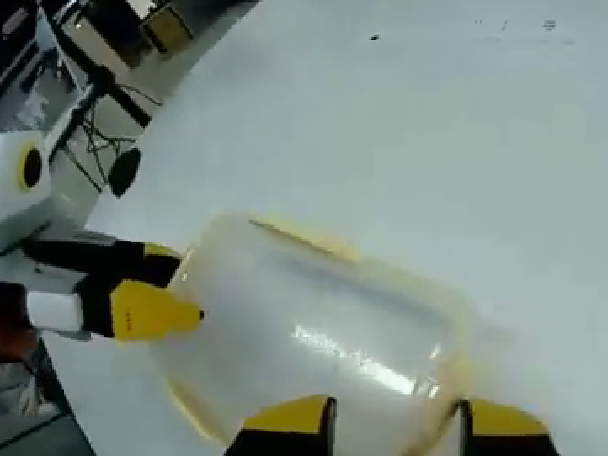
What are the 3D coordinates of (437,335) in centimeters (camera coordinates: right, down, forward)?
(7.3, 6.2, 18.4)

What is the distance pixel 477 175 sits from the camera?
0.738 feet

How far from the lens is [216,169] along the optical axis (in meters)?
0.409

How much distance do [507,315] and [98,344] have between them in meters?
0.446

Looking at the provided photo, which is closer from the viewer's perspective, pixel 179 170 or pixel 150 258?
pixel 150 258

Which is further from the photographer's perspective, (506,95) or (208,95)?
(208,95)

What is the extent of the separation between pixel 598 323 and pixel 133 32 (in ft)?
21.010

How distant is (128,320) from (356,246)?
6.28 inches

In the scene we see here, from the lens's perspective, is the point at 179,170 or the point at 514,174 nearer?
the point at 514,174

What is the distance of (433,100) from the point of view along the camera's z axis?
28.5cm

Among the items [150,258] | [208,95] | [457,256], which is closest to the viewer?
[457,256]

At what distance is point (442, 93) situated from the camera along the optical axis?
28.5 centimetres

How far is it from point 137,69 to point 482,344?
6.373m

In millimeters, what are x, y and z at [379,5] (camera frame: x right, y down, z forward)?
(95, -334, 449)

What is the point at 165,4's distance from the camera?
151.29 inches

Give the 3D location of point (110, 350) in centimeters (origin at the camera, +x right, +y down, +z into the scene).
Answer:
(-23.8, 14.0, 35.9)

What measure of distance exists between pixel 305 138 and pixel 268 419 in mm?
294

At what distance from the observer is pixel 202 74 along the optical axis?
2.142 feet

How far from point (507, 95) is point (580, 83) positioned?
6.8 cm

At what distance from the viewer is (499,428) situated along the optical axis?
0.242ft

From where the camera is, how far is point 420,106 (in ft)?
0.949

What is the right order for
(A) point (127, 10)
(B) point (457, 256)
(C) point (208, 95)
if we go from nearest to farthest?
(B) point (457, 256) → (C) point (208, 95) → (A) point (127, 10)

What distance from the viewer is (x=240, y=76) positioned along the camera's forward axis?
0.534 metres
